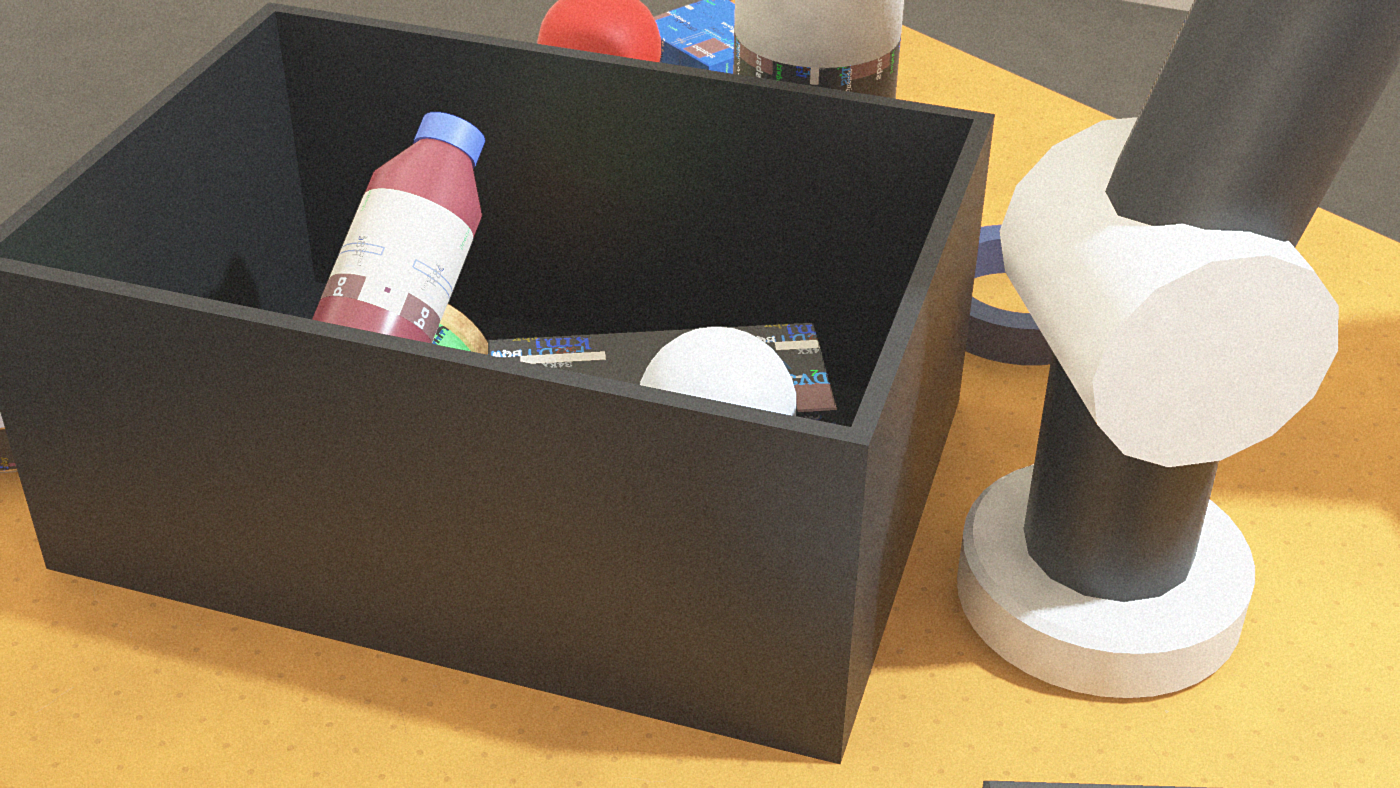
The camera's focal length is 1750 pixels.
Q: Given the bottle near (409,236) and the spot at pixel (755,412), return the one closer to the camera.
A: the spot at pixel (755,412)
Q: Given the spot at pixel (404,457) and the spot at pixel (293,304), return the one closer to the camera.
A: the spot at pixel (404,457)
Q: Given the spot at pixel (524,222) and the spot at pixel (757,354), return the one closer to the camera.
A: the spot at pixel (757,354)
Q: Checking: how far is the spot at pixel (1284,551) from my camera right now, in metres?
A: ~0.832 metres
Q: Estimate the distance from the camera to the spot at pixel (761,63). [metres]
A: ~0.901 metres
